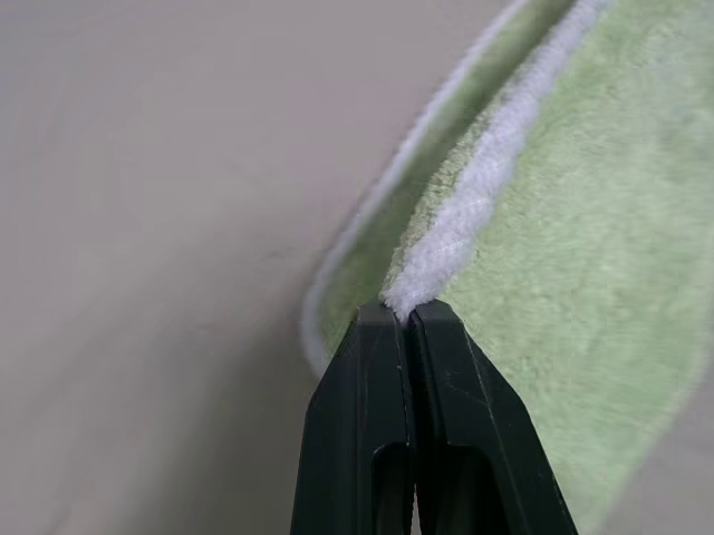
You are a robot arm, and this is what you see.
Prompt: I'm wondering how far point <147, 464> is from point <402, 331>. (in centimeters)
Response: 12.5 cm

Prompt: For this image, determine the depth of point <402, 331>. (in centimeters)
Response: 7.9 cm

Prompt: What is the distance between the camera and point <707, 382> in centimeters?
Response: 13.5 cm

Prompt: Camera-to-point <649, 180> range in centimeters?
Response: 16.3 cm

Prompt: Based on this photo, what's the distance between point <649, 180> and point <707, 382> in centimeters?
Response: 7.5 cm

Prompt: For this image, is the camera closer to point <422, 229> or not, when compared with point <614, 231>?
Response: yes

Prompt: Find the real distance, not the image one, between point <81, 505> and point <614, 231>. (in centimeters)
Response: 21.1 cm

